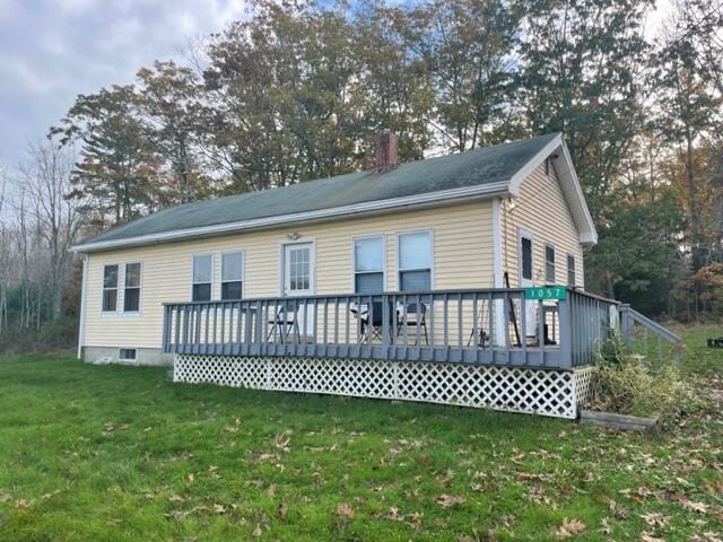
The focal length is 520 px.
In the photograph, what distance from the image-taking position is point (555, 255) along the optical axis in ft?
36.4

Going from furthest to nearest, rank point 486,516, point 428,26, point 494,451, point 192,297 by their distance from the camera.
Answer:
point 428,26, point 192,297, point 494,451, point 486,516

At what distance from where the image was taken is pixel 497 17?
77.1 ft

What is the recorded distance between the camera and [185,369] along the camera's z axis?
971 centimetres

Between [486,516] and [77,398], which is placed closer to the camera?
[486,516]

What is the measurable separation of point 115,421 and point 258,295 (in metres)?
4.52

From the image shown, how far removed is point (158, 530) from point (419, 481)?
206 cm

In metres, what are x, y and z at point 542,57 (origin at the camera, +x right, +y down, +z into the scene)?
(7.96, -9.40, 22.73)

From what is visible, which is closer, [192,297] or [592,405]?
[592,405]

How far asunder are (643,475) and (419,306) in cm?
373

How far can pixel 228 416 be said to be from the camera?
22.6 feet

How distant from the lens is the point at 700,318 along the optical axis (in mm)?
21906

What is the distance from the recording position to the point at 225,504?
13.4ft

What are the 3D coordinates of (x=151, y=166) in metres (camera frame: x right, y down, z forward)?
(-10.56, -5.27, 26.09)

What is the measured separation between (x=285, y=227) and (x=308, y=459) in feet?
20.5

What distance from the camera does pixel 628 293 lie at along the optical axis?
23625 millimetres

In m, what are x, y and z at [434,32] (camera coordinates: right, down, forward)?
(3.44, -11.27, 24.44)

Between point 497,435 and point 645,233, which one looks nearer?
point 497,435

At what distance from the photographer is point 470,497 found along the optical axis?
4.02 meters

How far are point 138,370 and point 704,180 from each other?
24.8 meters

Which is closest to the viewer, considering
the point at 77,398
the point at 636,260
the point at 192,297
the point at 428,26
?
the point at 77,398

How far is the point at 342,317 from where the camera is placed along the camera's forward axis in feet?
29.9

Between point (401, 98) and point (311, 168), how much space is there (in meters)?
5.36
